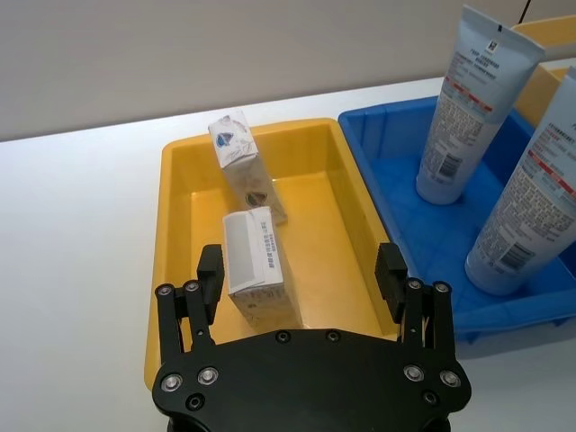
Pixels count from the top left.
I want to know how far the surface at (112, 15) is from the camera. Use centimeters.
About 38.7 cm
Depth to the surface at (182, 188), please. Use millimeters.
About 383 mm
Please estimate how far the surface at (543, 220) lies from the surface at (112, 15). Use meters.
About 0.454 m
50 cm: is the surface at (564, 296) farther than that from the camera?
Nope
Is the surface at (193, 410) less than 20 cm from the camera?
Yep
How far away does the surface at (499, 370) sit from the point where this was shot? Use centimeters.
About 27.8 cm
